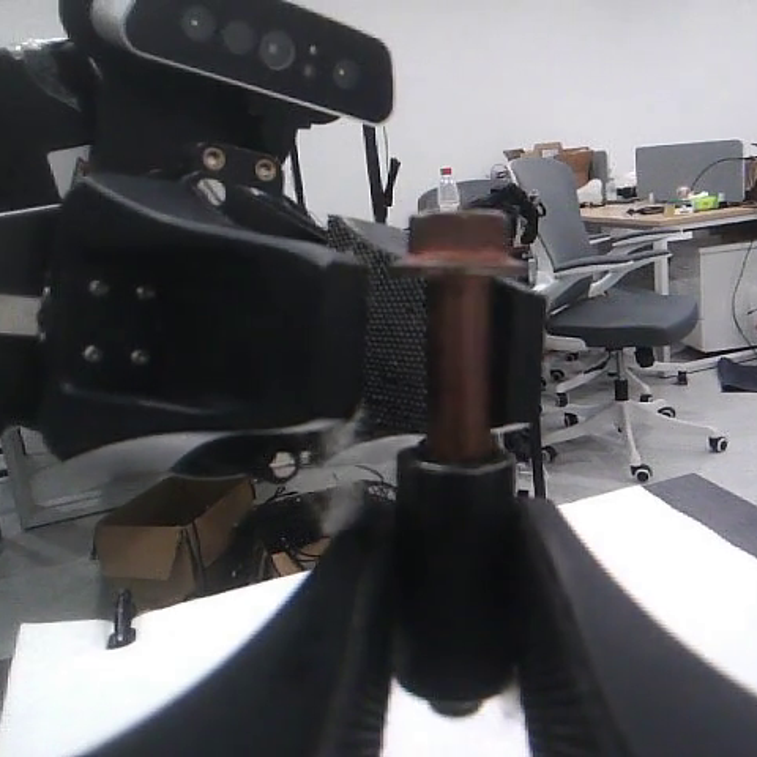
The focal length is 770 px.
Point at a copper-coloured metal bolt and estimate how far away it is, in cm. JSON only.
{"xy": [458, 248], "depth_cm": 10.4}
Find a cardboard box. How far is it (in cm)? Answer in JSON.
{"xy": [160, 543], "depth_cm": 190.2}
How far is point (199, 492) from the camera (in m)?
2.217
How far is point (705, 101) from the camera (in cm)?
483.3
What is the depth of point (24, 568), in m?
2.318
